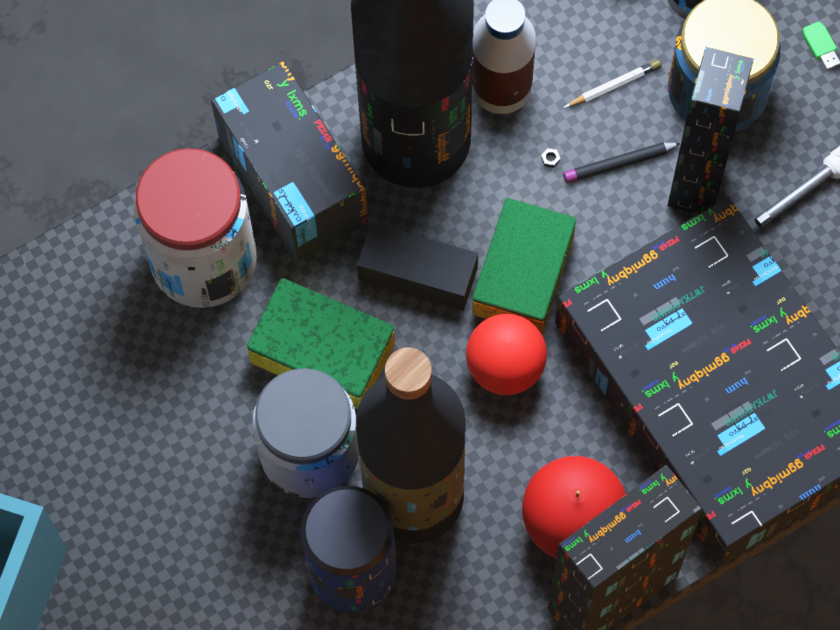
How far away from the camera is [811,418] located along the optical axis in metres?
1.848

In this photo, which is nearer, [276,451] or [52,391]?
[276,451]

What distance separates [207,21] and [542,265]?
3.126 feet

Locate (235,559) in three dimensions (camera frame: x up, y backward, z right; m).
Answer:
(-0.185, -1.878, -0.139)

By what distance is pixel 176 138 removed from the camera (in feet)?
8.903

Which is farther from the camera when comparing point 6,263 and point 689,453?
point 6,263

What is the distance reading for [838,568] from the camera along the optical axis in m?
2.544

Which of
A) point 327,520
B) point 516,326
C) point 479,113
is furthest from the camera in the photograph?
point 479,113

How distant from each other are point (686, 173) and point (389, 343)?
0.261 metres

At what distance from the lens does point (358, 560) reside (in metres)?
1.751

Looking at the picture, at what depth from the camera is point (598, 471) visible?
72.08 inches

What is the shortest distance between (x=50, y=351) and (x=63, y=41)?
2.920 feet

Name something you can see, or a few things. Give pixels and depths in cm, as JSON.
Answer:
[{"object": "bottle", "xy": [503, 58], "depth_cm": 191.0}, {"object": "nut", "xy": [552, 153], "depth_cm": 198.4}]

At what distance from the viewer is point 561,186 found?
1.978 meters

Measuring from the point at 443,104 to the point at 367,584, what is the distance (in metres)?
0.358

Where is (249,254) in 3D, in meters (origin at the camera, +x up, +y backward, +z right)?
(0.047, -1.912, -0.131)

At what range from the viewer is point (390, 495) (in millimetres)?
1765

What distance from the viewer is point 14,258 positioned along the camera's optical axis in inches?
77.25
